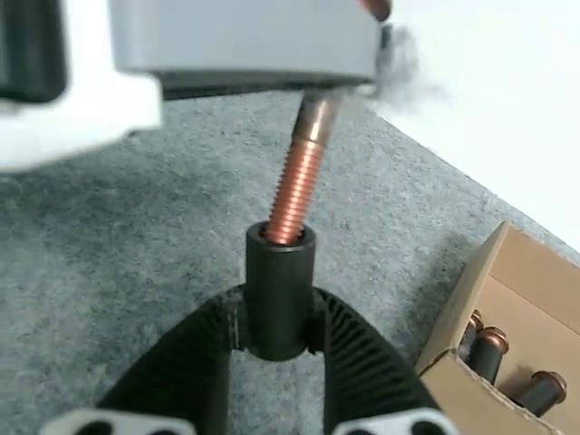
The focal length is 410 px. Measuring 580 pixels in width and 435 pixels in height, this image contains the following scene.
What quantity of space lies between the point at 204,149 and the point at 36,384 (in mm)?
208

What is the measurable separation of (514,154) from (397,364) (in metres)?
0.400

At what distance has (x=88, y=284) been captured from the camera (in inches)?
8.46

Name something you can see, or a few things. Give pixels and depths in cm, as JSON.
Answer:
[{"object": "black sleeve", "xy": [280, 290], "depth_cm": 10.6}, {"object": "cardboard box", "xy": [507, 299], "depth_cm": 31.7}]

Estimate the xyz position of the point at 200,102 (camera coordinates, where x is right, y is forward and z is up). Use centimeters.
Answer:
(-9.5, 38.7, 10.9)

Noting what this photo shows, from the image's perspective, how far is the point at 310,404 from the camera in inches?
8.11

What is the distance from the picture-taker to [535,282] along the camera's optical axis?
1.030 ft

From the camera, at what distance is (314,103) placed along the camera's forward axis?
0.103 m

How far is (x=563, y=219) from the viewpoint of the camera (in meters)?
0.415

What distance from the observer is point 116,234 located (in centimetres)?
24.3

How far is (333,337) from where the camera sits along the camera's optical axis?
4.09 inches

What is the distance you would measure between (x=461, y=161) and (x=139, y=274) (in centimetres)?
36.9

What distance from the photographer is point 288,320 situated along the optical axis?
109 millimetres

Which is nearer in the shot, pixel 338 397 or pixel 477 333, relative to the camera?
pixel 338 397

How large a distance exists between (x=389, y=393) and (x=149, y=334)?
0.156 m

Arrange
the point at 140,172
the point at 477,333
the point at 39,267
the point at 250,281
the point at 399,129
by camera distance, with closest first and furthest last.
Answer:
the point at 250,281
the point at 39,267
the point at 477,333
the point at 140,172
the point at 399,129

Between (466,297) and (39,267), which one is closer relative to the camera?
(39,267)

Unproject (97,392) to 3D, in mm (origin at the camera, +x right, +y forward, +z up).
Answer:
(-89, 179, -76)
